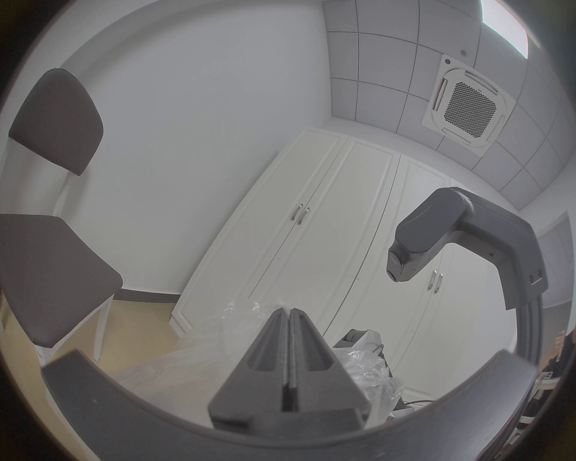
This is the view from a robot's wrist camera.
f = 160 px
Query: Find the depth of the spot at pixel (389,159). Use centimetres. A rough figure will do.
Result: I'd say 85 cm.
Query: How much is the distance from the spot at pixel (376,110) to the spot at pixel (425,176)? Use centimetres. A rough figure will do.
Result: I get 132 cm.
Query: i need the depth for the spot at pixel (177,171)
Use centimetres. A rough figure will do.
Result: Close to 70 cm.
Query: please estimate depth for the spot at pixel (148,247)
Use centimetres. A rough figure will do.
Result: I'd say 71 cm.
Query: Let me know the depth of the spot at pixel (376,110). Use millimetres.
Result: Looks like 1416 mm.
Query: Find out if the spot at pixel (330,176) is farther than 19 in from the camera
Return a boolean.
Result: True
